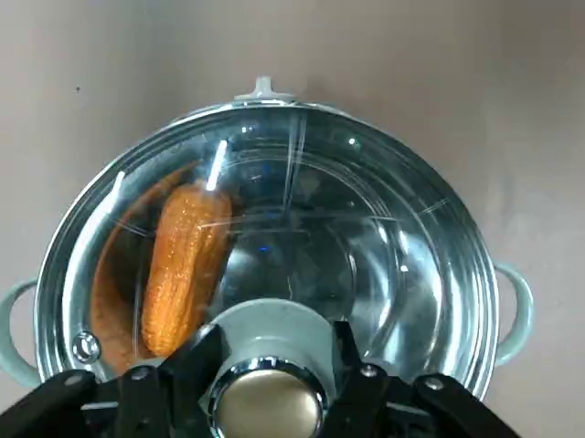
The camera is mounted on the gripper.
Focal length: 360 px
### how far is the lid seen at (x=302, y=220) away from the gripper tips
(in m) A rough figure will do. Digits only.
0.13

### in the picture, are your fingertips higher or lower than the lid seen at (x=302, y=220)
lower

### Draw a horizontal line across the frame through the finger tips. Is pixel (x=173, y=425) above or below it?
below

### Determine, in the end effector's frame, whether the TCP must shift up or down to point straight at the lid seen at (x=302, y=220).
up

